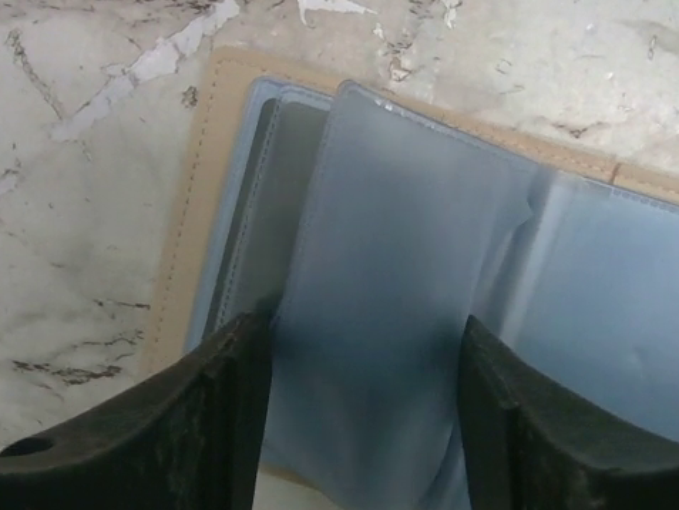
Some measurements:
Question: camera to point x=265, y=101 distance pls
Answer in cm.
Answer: roughly 15.7 centimetres

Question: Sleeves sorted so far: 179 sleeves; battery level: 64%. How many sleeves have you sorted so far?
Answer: 179 sleeves

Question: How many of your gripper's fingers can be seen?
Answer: Two fingers

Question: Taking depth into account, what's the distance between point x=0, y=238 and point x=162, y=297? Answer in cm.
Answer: roughly 4.7 centimetres

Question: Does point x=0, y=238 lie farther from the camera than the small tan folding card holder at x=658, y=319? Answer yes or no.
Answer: yes

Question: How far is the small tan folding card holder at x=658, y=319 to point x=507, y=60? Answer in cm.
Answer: roughly 7.4 centimetres

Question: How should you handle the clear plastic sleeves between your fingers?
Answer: Grip them gently and turn them slowly so the thin plastic doesn't crease or tear.

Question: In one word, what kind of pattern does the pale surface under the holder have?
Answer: Marbled

